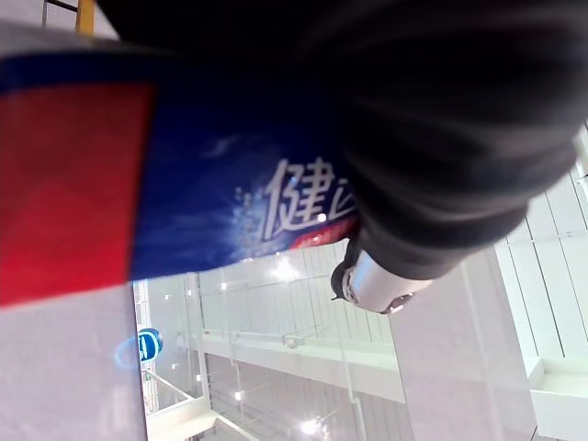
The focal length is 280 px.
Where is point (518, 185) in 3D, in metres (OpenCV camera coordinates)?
(0.087, -0.019, 0.112)

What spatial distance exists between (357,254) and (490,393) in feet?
3.951

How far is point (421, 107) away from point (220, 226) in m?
0.073

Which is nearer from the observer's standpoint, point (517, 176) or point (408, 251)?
point (517, 176)

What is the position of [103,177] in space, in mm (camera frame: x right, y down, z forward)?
(-52, -14, 73)

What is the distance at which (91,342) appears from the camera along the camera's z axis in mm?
328

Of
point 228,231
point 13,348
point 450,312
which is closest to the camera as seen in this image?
point 228,231

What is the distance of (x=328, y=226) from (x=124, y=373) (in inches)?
13.83

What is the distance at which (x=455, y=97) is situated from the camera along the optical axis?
0.062 meters

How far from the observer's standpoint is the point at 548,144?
0.219ft

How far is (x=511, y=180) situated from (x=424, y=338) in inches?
32.88

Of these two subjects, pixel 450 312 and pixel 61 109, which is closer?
pixel 61 109

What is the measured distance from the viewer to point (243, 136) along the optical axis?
8.9 centimetres

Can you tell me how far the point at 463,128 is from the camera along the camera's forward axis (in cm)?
6.3

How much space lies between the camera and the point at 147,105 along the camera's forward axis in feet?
0.232

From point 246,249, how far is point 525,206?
144mm

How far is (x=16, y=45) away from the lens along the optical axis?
42 millimetres

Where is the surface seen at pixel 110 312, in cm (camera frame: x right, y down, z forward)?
(-23.6, 10.0, 34.6)

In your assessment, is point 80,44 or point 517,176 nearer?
point 80,44

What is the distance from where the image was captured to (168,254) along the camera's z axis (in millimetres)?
98

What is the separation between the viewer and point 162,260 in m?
0.099

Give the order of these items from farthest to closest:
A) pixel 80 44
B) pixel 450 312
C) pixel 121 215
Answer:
pixel 450 312 → pixel 121 215 → pixel 80 44
